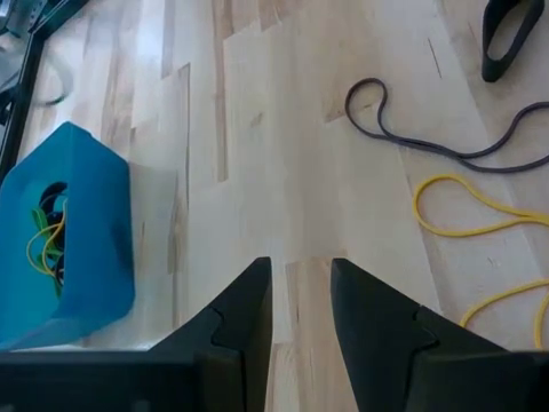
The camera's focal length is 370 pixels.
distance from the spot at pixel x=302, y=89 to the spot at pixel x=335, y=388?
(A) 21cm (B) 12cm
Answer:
(A)
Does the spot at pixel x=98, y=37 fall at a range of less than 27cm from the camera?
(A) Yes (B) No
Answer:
(B)
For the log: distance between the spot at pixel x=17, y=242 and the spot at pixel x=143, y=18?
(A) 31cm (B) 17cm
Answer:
(A)
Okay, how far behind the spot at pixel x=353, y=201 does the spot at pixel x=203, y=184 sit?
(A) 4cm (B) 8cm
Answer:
(B)
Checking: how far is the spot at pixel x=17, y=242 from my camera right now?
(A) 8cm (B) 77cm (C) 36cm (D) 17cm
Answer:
(C)
